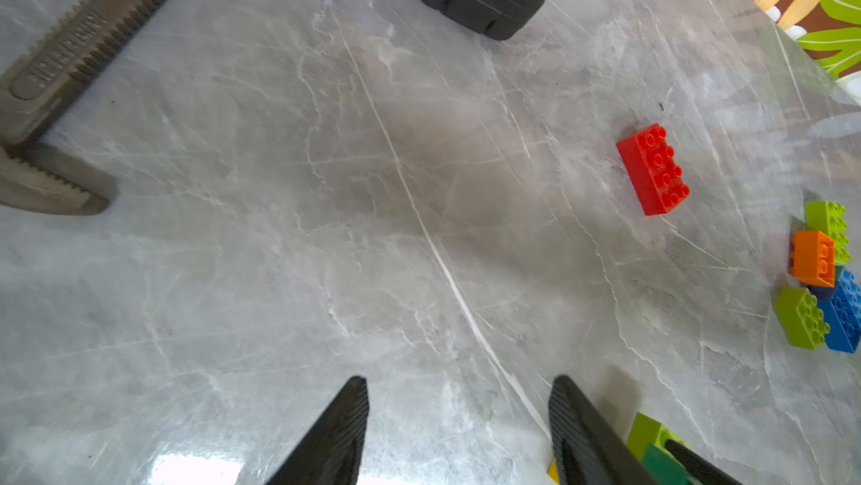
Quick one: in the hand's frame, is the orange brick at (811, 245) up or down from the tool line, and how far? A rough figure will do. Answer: down 0.10 m
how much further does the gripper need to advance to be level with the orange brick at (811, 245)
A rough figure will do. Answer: around 0.23 m
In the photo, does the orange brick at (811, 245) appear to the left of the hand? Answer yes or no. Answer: no
